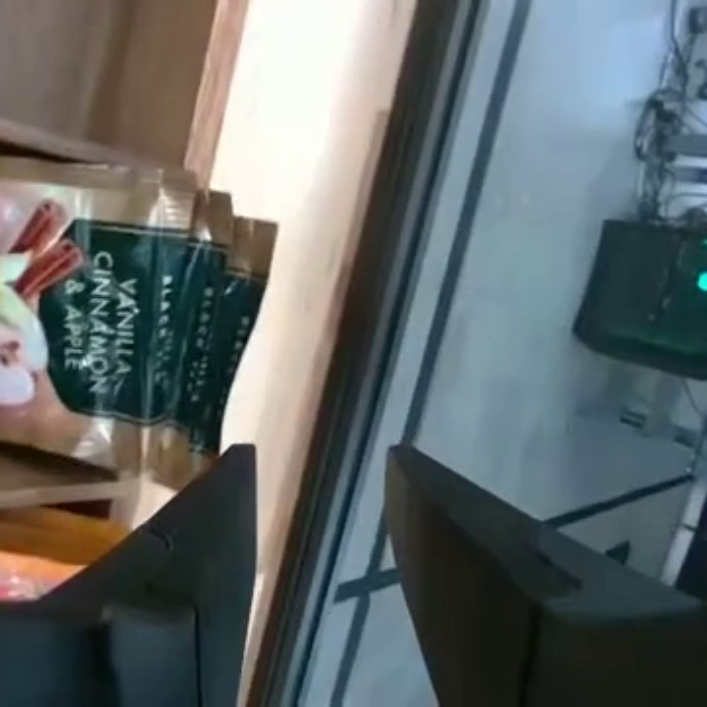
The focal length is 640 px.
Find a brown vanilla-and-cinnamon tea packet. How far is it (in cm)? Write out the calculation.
Location: (26, 252)
Edge pixels: (9, 440), (33, 160)
Size in pixels = sqrt((33 - 9)^2 + (440 - 160)^2) = 281 px
Actual size: about 6.0 cm
Distance = focal length * actual size / size in pixels = 640 * 6.0 / 281 = 13.7 cm
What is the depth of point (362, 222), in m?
0.262
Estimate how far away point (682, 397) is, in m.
2.934
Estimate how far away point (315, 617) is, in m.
0.295
